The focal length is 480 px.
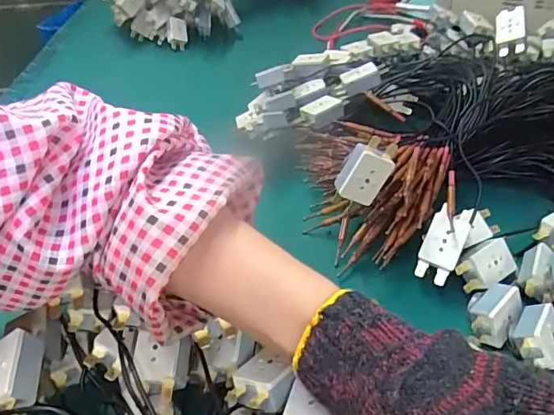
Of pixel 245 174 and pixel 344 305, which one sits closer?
pixel 344 305

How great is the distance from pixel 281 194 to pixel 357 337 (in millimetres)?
282

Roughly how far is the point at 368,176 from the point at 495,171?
19.0 centimetres

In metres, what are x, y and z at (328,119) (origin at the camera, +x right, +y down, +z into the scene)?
(0.052, -0.090, 0.496)

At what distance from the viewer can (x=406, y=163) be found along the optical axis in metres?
0.39

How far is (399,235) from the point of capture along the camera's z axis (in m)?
0.39

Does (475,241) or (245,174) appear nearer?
(245,174)

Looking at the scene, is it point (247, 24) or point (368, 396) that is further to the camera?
point (247, 24)

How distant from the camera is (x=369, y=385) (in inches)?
7.50

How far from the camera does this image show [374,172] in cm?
34.7

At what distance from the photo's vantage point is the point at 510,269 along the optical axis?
37.2 cm

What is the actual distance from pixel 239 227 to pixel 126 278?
2.43 inches

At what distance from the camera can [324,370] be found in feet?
0.69

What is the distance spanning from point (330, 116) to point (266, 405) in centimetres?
31.7

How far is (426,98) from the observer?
1.902 feet

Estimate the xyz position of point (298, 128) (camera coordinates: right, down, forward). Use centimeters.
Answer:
(2.2, -8.1, 49.9)

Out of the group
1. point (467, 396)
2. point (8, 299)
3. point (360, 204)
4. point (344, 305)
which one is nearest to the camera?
point (467, 396)

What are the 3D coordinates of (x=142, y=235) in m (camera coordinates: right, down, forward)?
(-0.062, 0.013, 0.223)

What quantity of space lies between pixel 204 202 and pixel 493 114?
0.33m

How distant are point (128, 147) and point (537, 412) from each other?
209 mm

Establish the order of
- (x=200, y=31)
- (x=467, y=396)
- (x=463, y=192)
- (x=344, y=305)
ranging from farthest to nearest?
(x=200, y=31) > (x=463, y=192) > (x=344, y=305) > (x=467, y=396)

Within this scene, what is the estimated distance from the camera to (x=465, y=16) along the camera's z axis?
0.61 m

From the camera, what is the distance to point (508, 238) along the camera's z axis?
1.338ft
